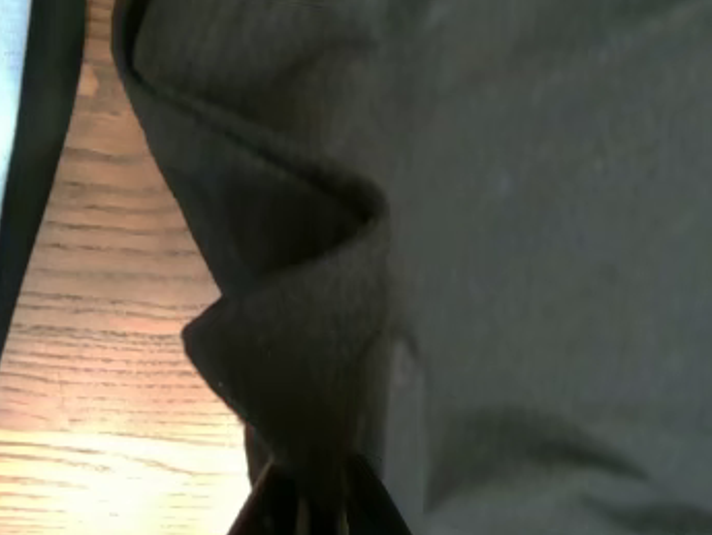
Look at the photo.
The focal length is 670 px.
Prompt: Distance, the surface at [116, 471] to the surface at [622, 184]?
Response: about 0.198 m

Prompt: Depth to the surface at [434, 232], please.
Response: about 0.219 m

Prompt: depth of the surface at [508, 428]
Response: about 0.252 m

